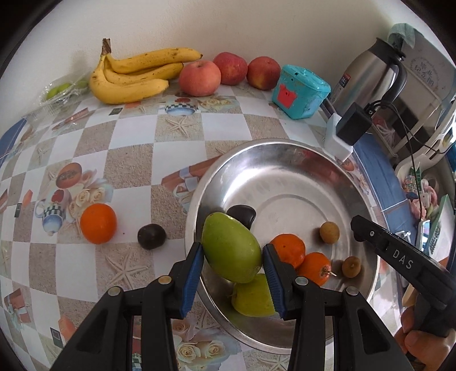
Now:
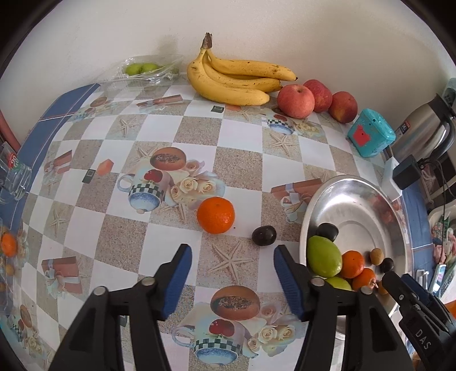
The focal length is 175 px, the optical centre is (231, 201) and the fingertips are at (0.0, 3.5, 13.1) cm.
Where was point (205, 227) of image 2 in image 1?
[89, 238]
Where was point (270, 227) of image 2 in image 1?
[152, 225]
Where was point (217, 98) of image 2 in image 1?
[115, 100]
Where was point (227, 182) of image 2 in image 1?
[115, 185]
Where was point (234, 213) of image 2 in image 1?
[115, 217]
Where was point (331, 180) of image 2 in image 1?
[233, 150]
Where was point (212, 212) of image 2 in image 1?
[89, 222]
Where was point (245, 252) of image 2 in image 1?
[137, 260]
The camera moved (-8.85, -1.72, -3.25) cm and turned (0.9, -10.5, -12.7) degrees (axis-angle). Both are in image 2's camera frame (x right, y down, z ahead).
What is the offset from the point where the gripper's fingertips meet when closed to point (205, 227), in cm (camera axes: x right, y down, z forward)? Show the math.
Match in image 1: (89, 238)
Lens distortion: too large to triangulate
Depth by eye ≈ 17.5 cm
Right of the camera = (x - centre x) × depth / focal length = (205 - 231) × 17.5 / 175 = -2.6 cm
Down from the camera = (y - centre y) × depth / focal length = (227 - 201) × 17.5 / 175 = 2.6 cm
Offset = (right, down, depth) - fingertips = (-2.6, 2.6, 17.5) - (0.0, 3.5, 13.1) = (-2.6, -0.9, 4.4) cm
Is that point where the fingertips would close? no
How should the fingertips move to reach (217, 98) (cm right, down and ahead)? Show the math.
Match in image 1: (115, 100)
Lens distortion: too large to triangulate
Depth by eye ≈ 27.8 cm
Right of the camera ≈ -2.6 cm
Down from the camera ≈ -18.7 cm
Offset = (right, down, depth) - fingertips = (-2.6, -18.7, 27.8) - (0.0, 3.5, 13.1) = (-2.6, -22.2, 14.7) cm
Is that point where the fingertips would close? no
